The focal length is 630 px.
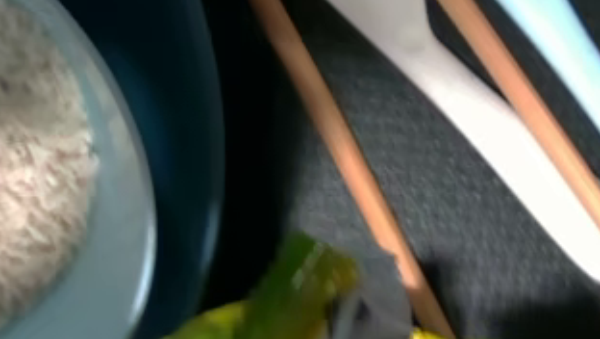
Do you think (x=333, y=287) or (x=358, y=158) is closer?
(x=333, y=287)

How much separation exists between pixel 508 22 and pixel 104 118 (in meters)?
0.099

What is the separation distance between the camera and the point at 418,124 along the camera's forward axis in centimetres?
16.1

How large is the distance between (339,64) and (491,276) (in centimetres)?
7.5

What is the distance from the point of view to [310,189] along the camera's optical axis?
0.164 metres

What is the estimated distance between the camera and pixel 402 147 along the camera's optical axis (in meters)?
0.163

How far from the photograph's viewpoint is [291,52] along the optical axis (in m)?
0.150

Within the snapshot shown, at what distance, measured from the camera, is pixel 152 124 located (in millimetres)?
133

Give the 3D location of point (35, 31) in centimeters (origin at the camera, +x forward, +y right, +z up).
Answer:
(13.6, -5.6, 2.9)

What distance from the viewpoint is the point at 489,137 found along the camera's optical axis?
0.160 metres

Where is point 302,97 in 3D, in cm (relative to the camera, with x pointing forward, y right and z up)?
(15.4, 0.1, 1.8)

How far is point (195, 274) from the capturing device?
0.132m

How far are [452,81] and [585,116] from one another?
1.55 inches

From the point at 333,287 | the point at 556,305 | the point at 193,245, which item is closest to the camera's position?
the point at 333,287

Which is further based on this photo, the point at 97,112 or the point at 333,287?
the point at 97,112

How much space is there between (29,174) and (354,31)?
82mm

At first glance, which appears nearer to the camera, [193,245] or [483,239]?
[193,245]

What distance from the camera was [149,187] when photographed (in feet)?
0.431

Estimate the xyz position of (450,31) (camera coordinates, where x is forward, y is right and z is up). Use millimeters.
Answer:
(151, 37, 34)

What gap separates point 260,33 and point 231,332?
0.252 ft

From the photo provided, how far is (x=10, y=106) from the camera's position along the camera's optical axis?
0.140 meters

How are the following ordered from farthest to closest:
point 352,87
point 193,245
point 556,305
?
point 556,305
point 352,87
point 193,245
